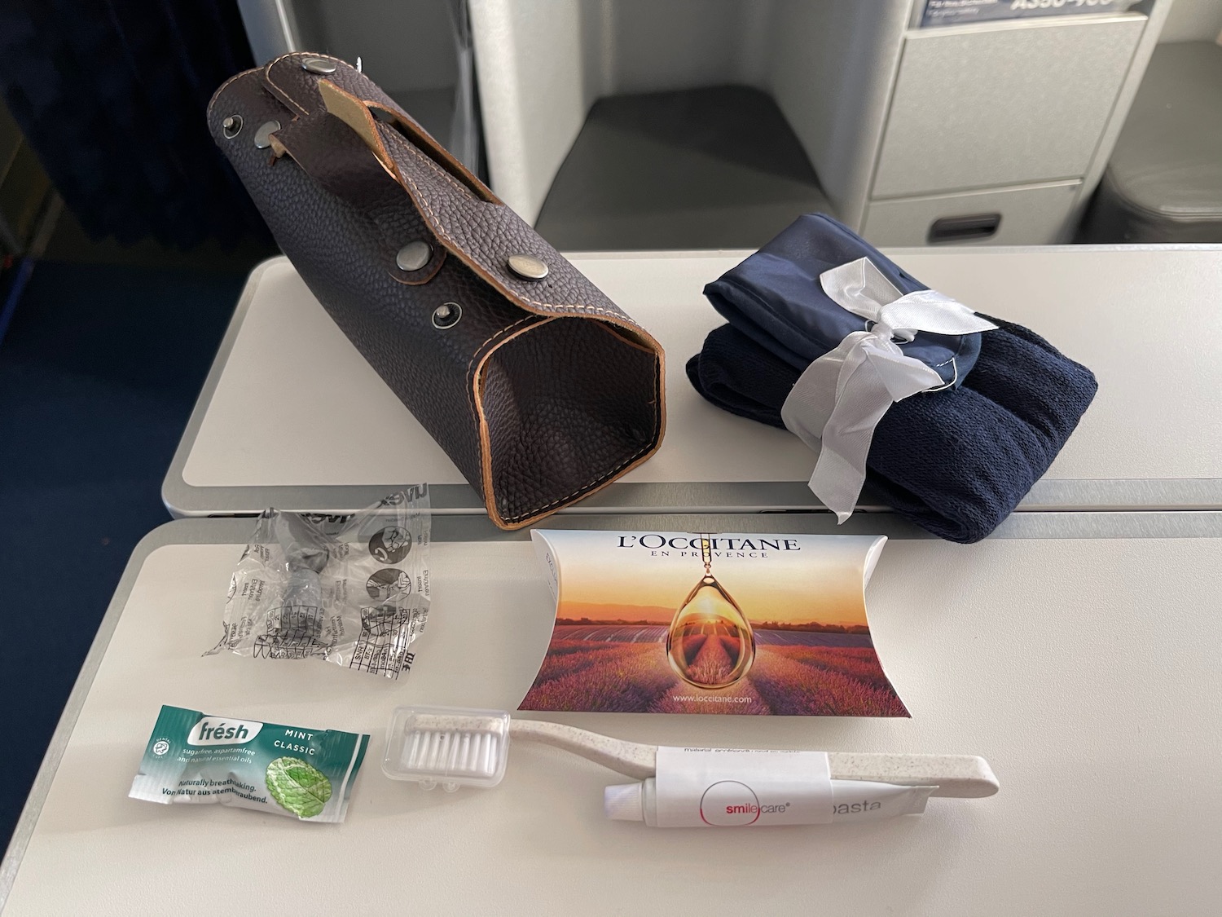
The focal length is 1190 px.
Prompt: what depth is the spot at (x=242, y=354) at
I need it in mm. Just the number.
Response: 440

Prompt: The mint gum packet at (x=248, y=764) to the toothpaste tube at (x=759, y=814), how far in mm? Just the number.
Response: 138

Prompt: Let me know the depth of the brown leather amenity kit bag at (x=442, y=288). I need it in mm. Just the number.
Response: 344

